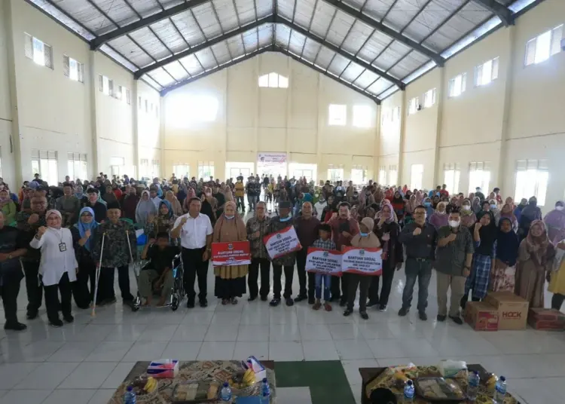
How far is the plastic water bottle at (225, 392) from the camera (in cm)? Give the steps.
Opposite edges: (226, 382), (225, 402)
True size ≈ 15.4 cm
Size in pixels = √((226 - 225)² + (402 - 382)²) = 20 px
Focal length ≈ 350 px
Distance from the camera = focal length · true size / size in pixels = 350 · 15.4 / 20 = 269.5 cm
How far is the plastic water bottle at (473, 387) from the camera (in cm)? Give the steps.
Opposite edges: (475, 371), (470, 401)
True size ≈ 24.4 cm
Size in pixels = √((475 - 470)² + (401 - 371)²) = 30 px
Distance from the camera = focal length · true size / size in pixels = 350 · 24.4 / 30 = 284.7 cm
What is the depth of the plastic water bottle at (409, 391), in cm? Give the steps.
Opposite edges: (409, 379), (409, 403)
True size ≈ 19.1 cm
Size in pixels = 403 - 379 = 24 px
Distance from the camera = focal length · true size / size in pixels = 350 · 19.1 / 24 = 278.5 cm
